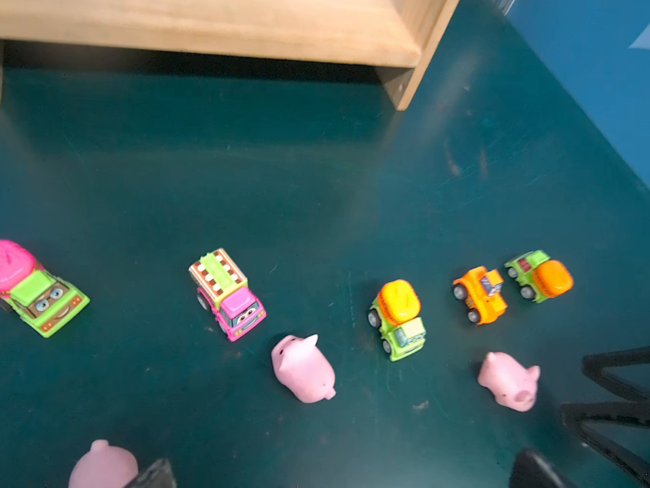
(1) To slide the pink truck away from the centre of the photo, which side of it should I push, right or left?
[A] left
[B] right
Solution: B
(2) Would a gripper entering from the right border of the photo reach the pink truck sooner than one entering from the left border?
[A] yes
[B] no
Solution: B
